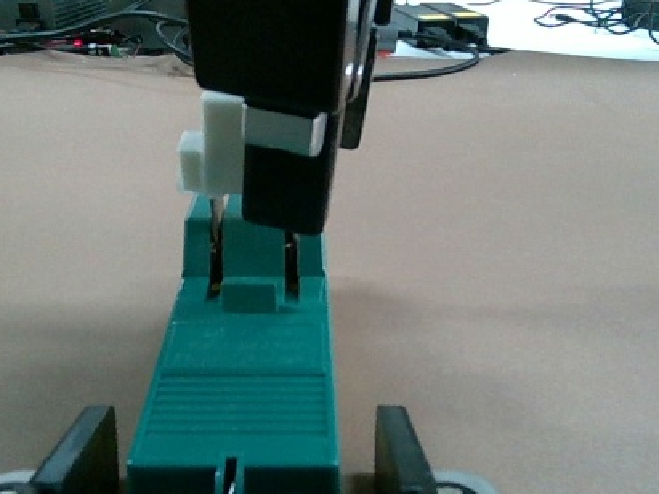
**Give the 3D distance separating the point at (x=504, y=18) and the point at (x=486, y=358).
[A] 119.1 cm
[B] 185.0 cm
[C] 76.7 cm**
[C] 76.7 cm

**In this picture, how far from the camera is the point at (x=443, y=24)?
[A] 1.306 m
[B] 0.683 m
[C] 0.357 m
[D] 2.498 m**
[B] 0.683 m

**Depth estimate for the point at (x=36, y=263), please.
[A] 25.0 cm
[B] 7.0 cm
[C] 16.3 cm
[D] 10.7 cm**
[A] 25.0 cm

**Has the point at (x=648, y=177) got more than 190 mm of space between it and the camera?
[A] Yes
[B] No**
[A] Yes

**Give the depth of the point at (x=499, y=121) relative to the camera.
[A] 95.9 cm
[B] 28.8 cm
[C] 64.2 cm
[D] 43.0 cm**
[D] 43.0 cm

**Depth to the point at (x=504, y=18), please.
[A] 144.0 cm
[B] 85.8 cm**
[B] 85.8 cm

